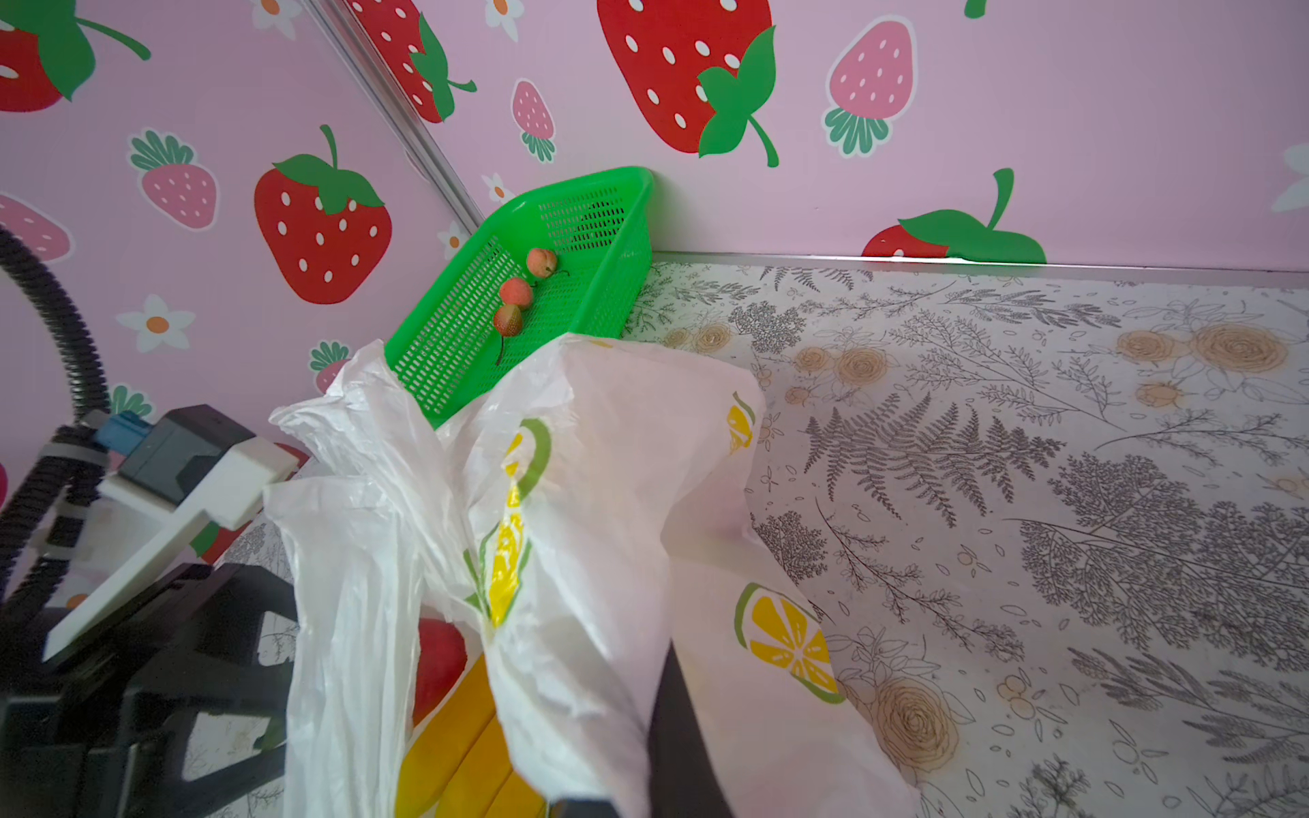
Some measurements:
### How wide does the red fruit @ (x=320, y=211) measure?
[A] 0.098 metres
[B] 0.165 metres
[B]

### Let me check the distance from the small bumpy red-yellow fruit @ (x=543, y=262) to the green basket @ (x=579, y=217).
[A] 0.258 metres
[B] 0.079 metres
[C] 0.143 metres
[B]

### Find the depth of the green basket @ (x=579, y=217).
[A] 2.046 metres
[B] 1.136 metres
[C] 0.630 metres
[C]

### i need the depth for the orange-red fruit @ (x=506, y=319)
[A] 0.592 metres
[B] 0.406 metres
[A]

